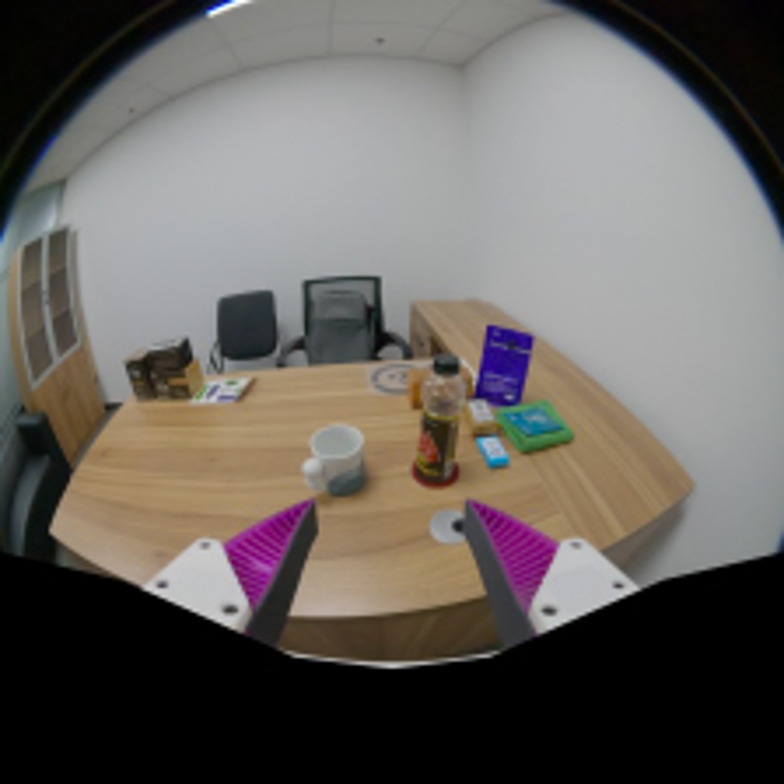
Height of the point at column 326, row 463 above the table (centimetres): 7.8
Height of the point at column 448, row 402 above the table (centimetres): 17.5
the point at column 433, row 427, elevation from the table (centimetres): 12.8
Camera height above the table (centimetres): 41.6
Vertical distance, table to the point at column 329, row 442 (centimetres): 6.7
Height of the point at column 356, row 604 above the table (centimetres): 0.0
